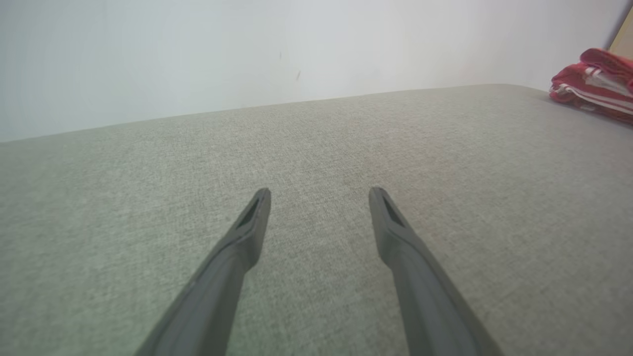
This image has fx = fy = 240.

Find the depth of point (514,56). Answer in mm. 692
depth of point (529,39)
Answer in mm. 682
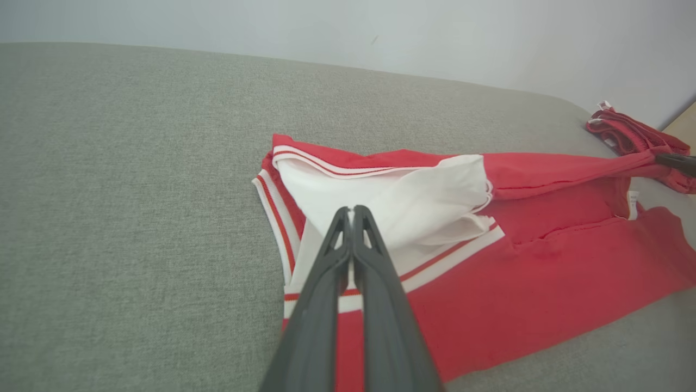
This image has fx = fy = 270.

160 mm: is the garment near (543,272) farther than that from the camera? Yes.
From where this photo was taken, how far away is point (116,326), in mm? 134
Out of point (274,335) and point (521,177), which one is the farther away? point (521,177)
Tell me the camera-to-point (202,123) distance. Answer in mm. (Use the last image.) 229
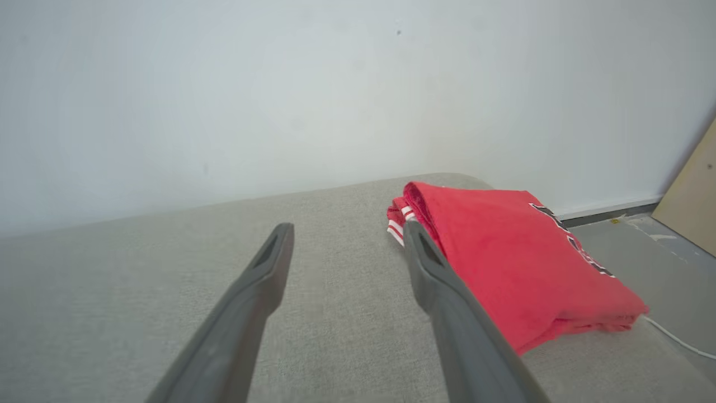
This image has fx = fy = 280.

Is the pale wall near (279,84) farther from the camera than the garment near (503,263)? Yes.
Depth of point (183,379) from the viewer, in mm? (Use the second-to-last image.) 130
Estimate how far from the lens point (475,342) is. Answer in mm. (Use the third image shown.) 63
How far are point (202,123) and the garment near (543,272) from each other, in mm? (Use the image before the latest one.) 318
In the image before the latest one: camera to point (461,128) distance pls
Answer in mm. 325
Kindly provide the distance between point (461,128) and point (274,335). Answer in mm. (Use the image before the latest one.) 305
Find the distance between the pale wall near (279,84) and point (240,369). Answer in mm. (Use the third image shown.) 502
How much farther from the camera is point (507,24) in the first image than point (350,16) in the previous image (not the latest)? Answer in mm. 120
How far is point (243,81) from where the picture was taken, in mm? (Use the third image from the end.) 434
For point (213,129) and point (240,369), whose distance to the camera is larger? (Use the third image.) point (213,129)
